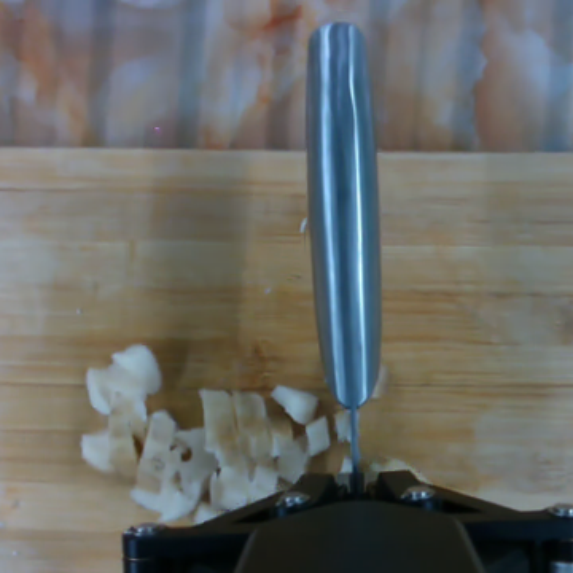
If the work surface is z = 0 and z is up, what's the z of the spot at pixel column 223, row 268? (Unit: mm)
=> 17
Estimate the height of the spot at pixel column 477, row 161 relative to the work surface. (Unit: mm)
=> 16
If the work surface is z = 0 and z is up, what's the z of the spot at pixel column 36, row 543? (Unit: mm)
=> 16
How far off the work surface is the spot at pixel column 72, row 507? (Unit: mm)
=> 17
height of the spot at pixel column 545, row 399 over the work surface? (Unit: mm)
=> 16
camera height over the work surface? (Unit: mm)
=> 314
